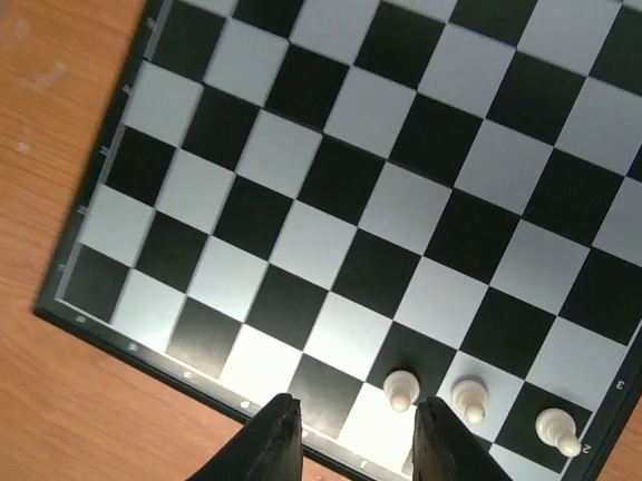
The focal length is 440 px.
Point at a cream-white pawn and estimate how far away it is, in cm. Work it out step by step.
Position in the image: (555, 428)
Edge pixels: (541, 413), (580, 451)
Apparent span = √((580 − 541)² + (451 − 413)²) = 54 px
Physical span ≈ 2.2 cm
Distance = focal length × physical span ÷ apparent span = 440 × 2.2 ÷ 54 = 17.9 cm
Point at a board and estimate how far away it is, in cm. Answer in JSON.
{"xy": [338, 194], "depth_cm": 19.7}
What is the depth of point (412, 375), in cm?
19.4
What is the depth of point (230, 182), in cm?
20.4
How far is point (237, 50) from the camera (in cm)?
20.1
